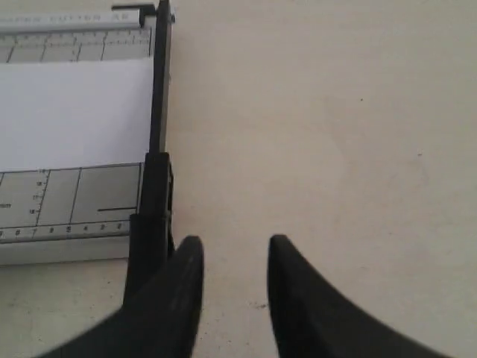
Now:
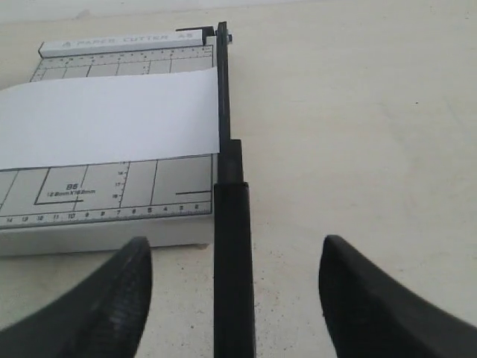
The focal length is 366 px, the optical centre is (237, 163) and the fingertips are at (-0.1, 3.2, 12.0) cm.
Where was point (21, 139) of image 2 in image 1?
out of view
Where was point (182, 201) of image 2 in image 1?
[104, 220]
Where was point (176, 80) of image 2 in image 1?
[107, 71]
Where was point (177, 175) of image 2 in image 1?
[101, 188]
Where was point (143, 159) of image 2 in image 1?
[65, 168]
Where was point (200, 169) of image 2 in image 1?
[127, 181]
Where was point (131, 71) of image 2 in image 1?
[58, 57]
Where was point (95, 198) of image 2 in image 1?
[10, 213]
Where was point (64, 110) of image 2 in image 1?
out of view
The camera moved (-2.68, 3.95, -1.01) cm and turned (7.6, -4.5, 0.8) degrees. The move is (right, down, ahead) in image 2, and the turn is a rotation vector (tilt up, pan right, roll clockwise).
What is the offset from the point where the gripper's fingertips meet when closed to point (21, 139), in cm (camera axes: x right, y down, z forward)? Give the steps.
Same point in image 1: out of view, so can't triangulate
Depth: about 27.8 cm
Right of the camera: about -16.2 cm
Down from the camera: about -1.8 cm
From the fingertips = (right, down, depth) - fingertips = (-16.2, -1.8, 27.8) - (-0.1, 3.2, 12.0) = (-16.1, -5.0, 15.8) cm
Would closing now pinch that exact spot? no
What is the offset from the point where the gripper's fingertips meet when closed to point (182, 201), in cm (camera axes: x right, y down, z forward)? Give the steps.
Same point in image 1: (104, 220)
Lens distortion: small
Corrected for the turn = (104, 220) rotated by (-7.6, 4.5, -0.8) degrees = (133, 271)
Shift in y = 271 - 201 = 70 px
Pixels from centre = 271 - 163 = 108 px
Depth = (focal length * move down - pixels from centre * move ahead) / shift = (366 * 3.95 - 108 * (-1.01)) / 70 = (1445.7 - (-109.08)) / 70 = 1554.78 / 70 = 22.2 cm
Right of the camera = (x - centre x) * depth / focal length = (182 - 237) * 22.2 / 366 = -3.3 cm
Down from the camera = (y - centre y) * depth / focal length = (201 - 163) * 22.2 / 366 = 2.3 cm
From the fingertips = (right, down, depth) - fingertips = (-3.3, 2.3, 22.2) - (-0.1, 3.2, 12.0) = (-3.2, -0.9, 10.2) cm
Would closing now pinch that exact spot? no
